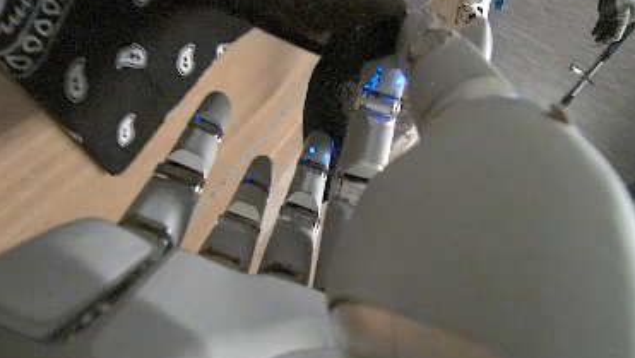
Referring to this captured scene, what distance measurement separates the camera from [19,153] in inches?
8.19

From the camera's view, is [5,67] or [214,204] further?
[214,204]

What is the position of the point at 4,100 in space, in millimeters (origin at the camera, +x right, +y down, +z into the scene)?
(-149, -35, 187)

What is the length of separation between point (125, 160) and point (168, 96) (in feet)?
0.181

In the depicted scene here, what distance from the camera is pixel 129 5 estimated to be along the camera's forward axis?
23.1 cm

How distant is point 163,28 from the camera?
0.864 ft

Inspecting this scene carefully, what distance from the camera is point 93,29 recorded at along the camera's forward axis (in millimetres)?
216

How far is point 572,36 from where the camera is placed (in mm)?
1759

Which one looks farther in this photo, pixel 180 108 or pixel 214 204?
pixel 214 204

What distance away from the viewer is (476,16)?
412mm

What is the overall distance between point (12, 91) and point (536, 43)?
2.100 meters

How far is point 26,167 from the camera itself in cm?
21.6

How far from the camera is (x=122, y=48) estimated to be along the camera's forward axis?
240 millimetres

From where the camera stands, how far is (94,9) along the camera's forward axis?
211 mm

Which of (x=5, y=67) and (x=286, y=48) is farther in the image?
(x=286, y=48)

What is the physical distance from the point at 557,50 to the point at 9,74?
213.9 cm

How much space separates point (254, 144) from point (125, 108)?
323mm

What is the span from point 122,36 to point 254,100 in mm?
268

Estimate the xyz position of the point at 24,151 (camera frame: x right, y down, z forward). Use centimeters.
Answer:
(-15.8, -1.4, 21.1)

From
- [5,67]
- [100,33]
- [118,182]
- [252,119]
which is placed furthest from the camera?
[252,119]

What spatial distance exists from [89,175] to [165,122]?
76 millimetres

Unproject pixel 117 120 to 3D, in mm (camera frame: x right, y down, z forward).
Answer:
(-134, -36, 261)

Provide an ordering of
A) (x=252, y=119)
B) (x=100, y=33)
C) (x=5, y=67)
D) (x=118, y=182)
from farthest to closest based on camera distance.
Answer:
1. (x=252, y=119)
2. (x=118, y=182)
3. (x=100, y=33)
4. (x=5, y=67)
